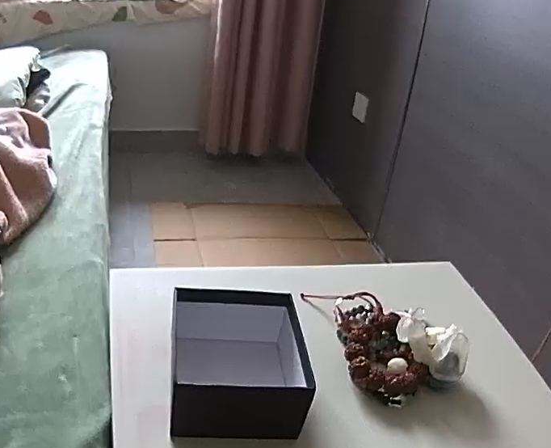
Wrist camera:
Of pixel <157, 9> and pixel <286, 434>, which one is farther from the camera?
Pixel <157, 9>
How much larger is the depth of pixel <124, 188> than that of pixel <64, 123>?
About 29 in
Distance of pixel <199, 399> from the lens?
About 13 in
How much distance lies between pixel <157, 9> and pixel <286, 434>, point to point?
About 67 in
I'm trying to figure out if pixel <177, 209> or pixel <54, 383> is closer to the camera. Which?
Pixel <54, 383>
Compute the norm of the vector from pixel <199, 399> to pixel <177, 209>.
About 51 in
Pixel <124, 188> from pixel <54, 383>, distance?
About 53 in
